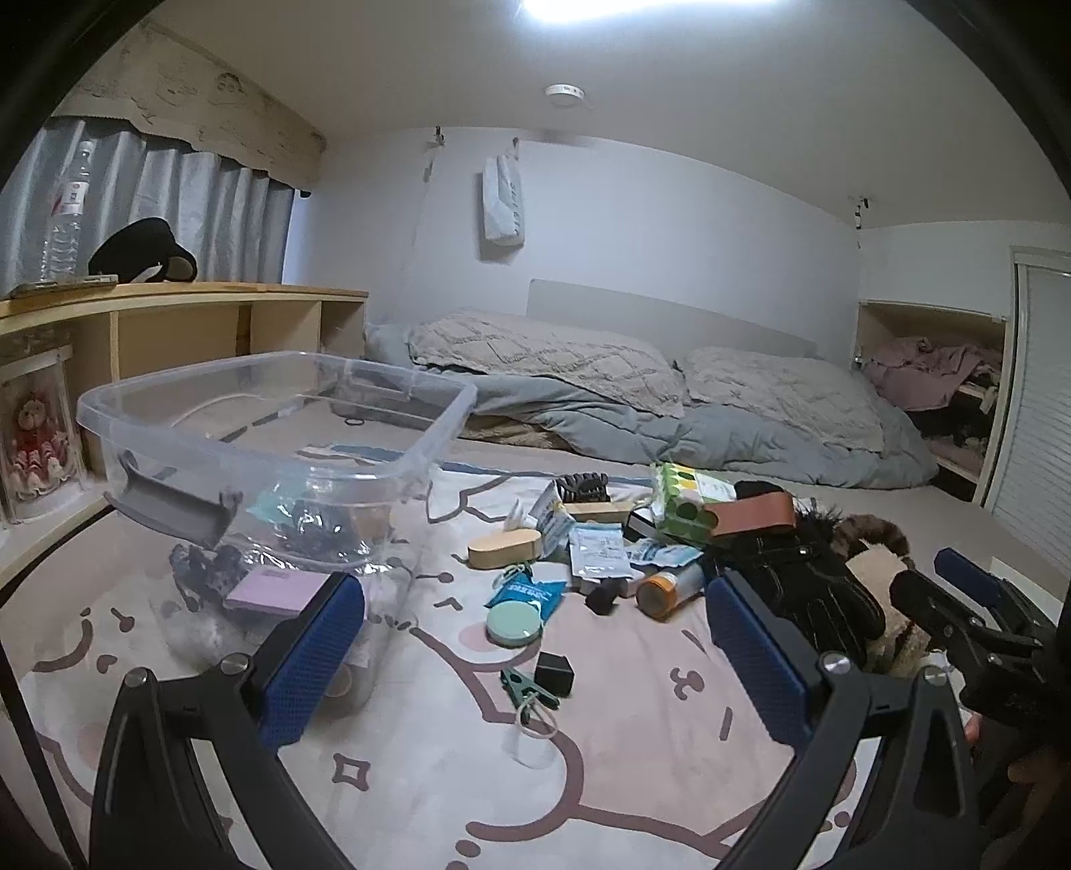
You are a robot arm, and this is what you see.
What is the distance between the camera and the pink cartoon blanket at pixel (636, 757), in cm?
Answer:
Approximately 22.2 cm.
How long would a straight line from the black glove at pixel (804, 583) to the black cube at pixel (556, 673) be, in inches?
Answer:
Approximately 9.9 in.
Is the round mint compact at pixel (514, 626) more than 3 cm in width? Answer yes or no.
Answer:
Yes.
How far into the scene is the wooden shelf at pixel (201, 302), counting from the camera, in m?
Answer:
Approximately 0.498 m.
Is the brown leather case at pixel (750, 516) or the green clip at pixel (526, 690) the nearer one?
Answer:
The green clip.
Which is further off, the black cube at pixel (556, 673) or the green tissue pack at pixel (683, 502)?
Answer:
The green tissue pack.
